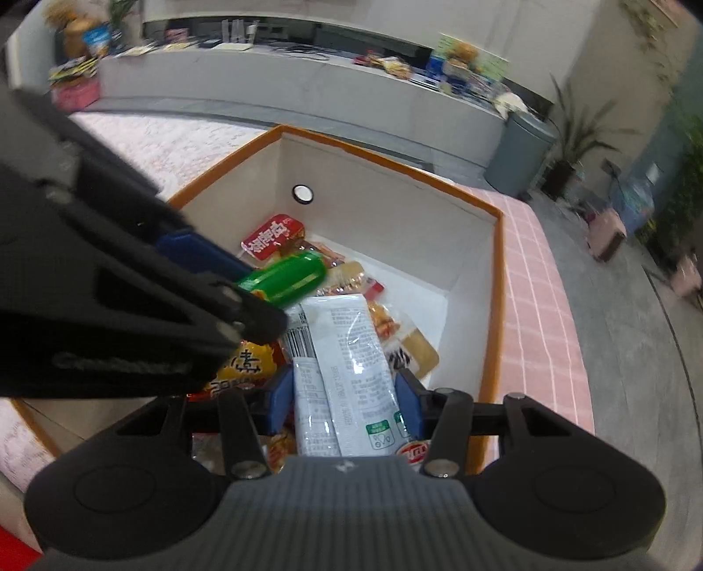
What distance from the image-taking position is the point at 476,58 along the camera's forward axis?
4.021 ft

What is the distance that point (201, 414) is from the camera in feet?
0.28

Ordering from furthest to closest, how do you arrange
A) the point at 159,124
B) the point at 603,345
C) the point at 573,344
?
1. the point at 603,345
2. the point at 159,124
3. the point at 573,344

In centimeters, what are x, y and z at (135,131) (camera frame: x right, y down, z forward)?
(-36.6, -28.6, 42.0)

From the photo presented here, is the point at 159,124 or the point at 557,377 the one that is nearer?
the point at 557,377

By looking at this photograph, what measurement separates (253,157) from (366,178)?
9.5 cm

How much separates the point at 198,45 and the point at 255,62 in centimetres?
45.3

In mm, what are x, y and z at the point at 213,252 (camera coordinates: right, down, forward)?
(-60, -21, 138)

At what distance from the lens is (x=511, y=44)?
112.8 cm

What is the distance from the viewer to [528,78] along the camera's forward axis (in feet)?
4.08

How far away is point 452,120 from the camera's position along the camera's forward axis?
1336 mm

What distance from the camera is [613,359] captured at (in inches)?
34.01

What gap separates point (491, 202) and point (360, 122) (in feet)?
4.01

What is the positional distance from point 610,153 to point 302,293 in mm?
2231

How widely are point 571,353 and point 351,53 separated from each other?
1787mm

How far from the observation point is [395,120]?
1405 mm

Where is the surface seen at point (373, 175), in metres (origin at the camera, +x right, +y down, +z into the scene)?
(0.020, -0.100, 0.254)

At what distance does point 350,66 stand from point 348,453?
1607 millimetres

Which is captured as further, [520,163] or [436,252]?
[520,163]

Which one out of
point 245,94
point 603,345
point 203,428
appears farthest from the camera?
point 245,94

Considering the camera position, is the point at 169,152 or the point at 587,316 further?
the point at 587,316

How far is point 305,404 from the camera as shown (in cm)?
13.4

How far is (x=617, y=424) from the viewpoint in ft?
2.30
